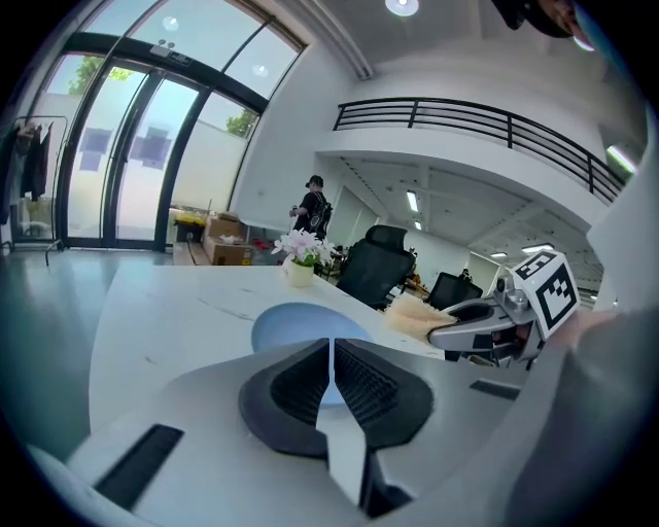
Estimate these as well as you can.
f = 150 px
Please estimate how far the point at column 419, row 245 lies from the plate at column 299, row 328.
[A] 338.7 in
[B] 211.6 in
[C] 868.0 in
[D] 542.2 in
[B]
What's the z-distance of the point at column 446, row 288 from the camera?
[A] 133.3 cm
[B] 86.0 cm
[A]
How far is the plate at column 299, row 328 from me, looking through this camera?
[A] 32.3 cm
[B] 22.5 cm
[A]
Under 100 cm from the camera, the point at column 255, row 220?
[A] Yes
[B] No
[B]
